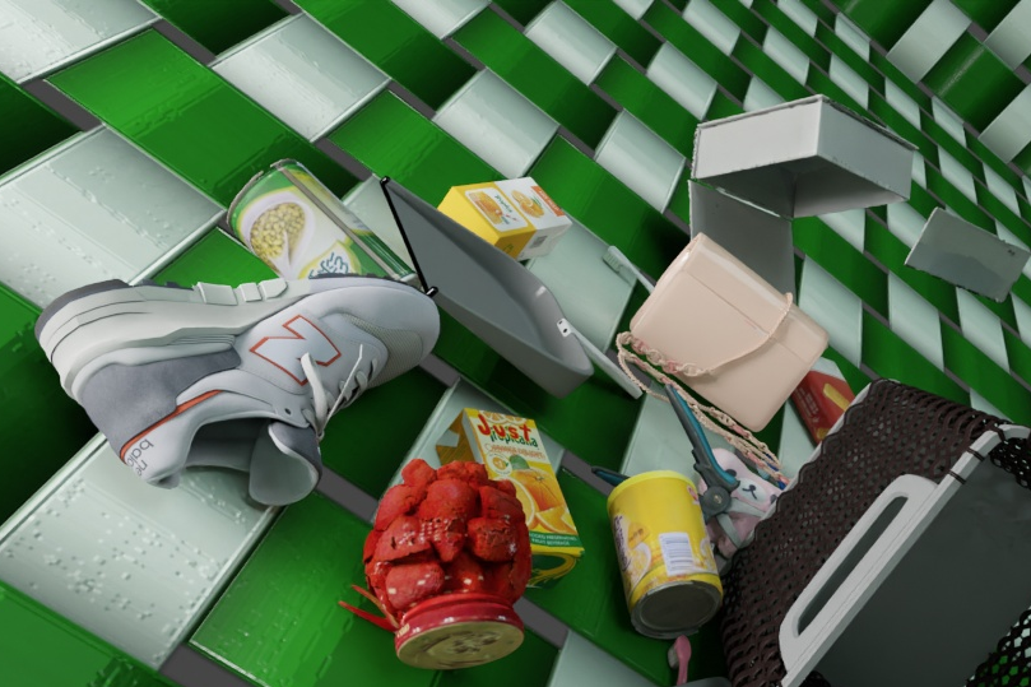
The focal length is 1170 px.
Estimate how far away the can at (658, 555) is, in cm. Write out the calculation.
Edge pixels: (645, 472), (685, 636)
True size ≈ 11.9 cm
Apparent size = √((685 − 645)² + (636 − 472)²) = 169 px
Depth = focal length × true size ÷ apparent size = 1170 × 11.9 ÷ 169 = 82.4 cm
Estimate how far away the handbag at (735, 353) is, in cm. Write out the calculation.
Edge pixels: (616, 348), (779, 463)
True size ≈ 17.1 cm
Apparent size = √((779 − 616)² + (463 − 348)²) = 199 px
Depth = focal length × true size ÷ apparent size = 1170 × 17.1 ÷ 199 = 100.5 cm
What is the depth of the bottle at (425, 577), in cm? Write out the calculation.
Edge pixels: (420, 458), (420, 668)
True size ≈ 12.0 cm
Apparent size = 668 − 458 = 210 px
Depth = focal length × true size ÷ apparent size = 1170 × 12.0 ÷ 210 = 66.9 cm
